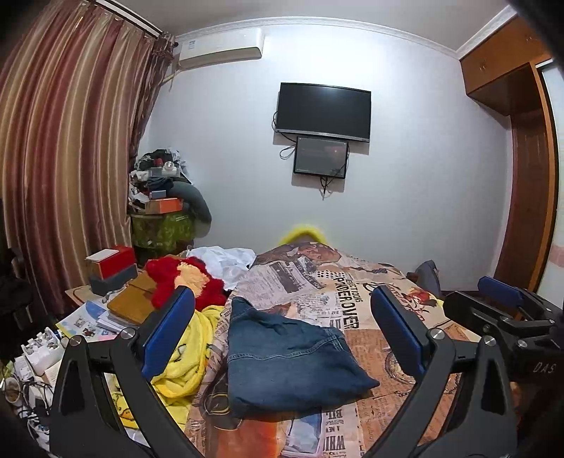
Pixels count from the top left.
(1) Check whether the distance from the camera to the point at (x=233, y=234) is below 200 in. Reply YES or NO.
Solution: YES.
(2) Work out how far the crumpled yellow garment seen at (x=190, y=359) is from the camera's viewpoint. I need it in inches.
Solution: 14.4 in.
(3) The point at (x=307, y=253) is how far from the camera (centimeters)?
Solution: 98.5 cm.
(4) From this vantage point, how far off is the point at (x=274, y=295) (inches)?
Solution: 28.7 in.
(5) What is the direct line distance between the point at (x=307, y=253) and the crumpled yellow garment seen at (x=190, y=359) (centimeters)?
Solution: 71.0 cm.
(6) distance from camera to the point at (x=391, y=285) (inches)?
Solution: 29.5 in.
